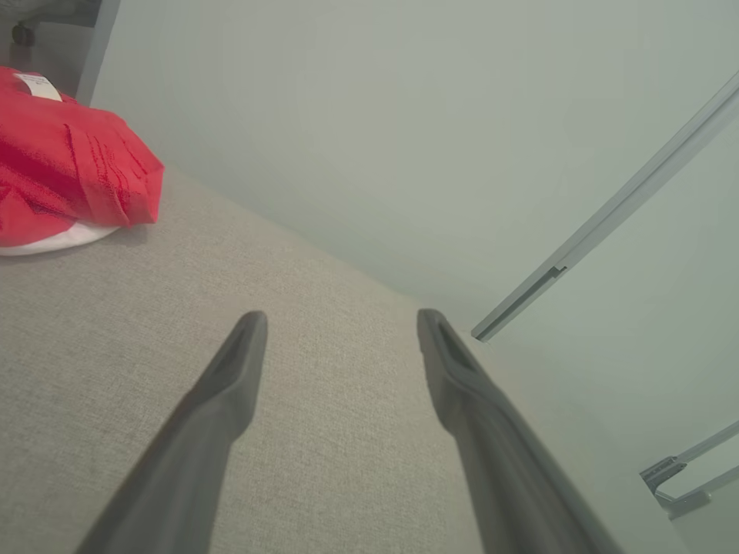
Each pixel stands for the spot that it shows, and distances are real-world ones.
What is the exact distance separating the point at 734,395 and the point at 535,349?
728mm

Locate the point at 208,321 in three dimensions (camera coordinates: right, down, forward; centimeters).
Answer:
(-12.1, 3.3, 27.6)

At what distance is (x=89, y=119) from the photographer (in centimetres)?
30.6

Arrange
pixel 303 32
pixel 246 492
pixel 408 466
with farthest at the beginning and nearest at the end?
pixel 303 32, pixel 408 466, pixel 246 492

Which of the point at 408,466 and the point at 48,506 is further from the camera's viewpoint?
the point at 408,466

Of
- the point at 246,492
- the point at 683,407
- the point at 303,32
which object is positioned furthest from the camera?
the point at 683,407

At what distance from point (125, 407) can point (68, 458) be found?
0.036m

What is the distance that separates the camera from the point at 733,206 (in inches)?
33.41

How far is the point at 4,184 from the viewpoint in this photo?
0.715 feet

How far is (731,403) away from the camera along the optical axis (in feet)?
3.912

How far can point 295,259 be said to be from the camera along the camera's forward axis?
0.441 m

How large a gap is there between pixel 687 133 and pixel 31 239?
101.9 centimetres

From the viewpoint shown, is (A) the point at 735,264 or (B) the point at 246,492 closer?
(B) the point at 246,492

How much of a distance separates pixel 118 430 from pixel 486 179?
0.755m

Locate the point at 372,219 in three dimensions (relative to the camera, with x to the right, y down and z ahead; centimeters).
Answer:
(0.5, -12.1, 81.3)

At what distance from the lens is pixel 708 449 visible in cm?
128.4

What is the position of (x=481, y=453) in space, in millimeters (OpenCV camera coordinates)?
(20, 32, 67)

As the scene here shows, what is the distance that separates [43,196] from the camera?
9.28 inches

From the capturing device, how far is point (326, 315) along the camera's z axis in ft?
1.236

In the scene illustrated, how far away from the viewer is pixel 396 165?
2.492ft

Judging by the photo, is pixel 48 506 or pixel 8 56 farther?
pixel 8 56

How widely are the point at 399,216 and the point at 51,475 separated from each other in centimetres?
72.2

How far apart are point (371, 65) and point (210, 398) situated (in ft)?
2.337
